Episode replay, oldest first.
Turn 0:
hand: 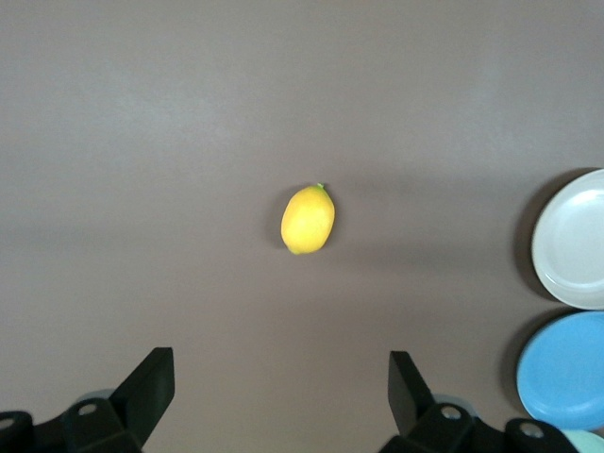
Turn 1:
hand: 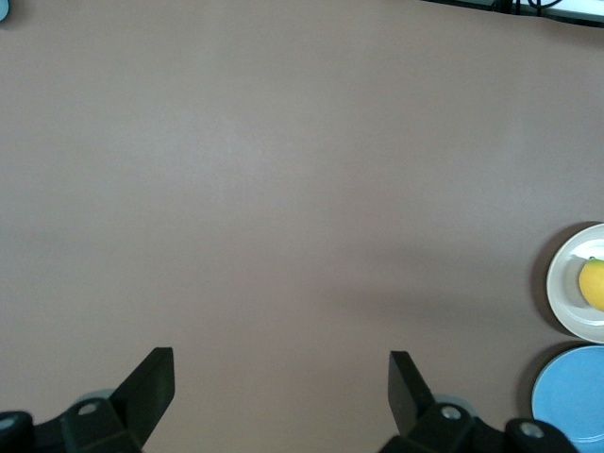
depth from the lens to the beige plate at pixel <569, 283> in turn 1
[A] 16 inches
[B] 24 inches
B
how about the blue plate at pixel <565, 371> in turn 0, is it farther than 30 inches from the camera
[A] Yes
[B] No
B
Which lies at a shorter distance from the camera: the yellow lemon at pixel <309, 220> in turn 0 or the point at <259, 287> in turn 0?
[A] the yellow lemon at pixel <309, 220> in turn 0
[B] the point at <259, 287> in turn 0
A
